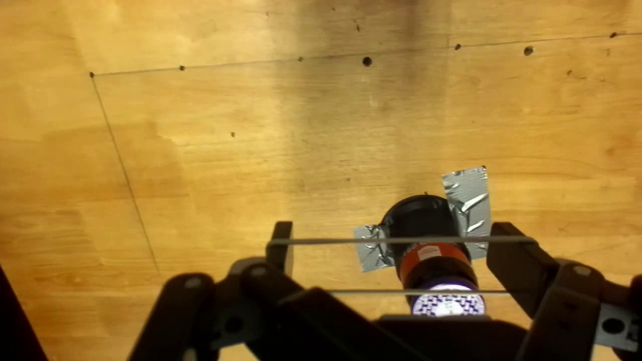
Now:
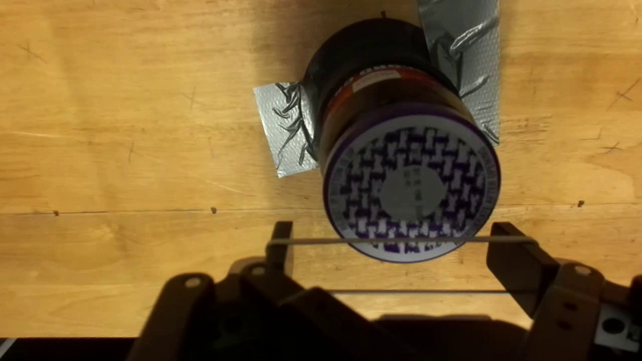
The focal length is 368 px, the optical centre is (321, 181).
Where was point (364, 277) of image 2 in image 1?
hidden
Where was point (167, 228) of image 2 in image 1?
hidden
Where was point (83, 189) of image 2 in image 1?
hidden
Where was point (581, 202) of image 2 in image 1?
hidden
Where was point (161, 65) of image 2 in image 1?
[302, 216]
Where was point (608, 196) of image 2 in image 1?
hidden
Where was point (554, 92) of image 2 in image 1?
[522, 228]
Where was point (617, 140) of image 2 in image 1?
[562, 252]
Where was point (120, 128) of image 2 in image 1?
hidden
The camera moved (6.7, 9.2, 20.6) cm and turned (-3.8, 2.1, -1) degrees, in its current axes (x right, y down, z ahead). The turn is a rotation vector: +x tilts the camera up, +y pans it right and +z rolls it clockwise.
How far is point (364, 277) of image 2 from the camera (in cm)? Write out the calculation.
Same point in image 1: hidden, so can't triangulate
Estimated depth ≈ 33.0 cm
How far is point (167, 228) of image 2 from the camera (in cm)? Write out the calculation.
Same point in image 1: hidden, so can't triangulate
Estimated depth ≈ 30.9 cm
